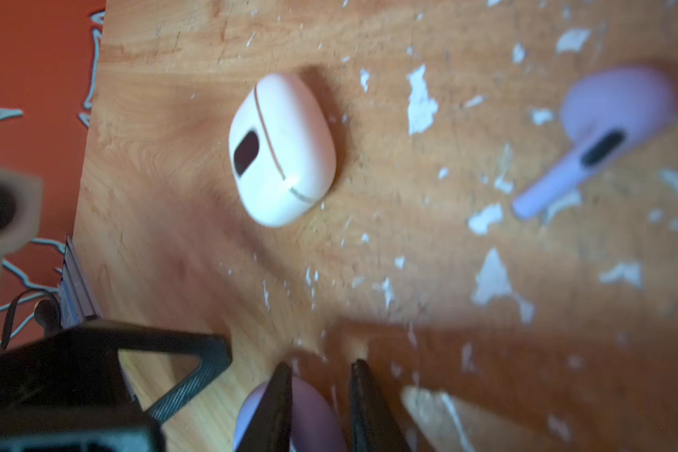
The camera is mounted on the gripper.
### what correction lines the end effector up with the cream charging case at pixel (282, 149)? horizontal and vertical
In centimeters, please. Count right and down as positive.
[-1.2, -6.1]

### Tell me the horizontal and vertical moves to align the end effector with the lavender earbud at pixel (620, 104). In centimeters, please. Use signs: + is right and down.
[+5.7, -8.0]

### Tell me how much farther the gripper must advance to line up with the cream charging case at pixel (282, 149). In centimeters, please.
3.6

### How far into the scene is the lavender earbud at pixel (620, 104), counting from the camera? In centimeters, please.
5.4

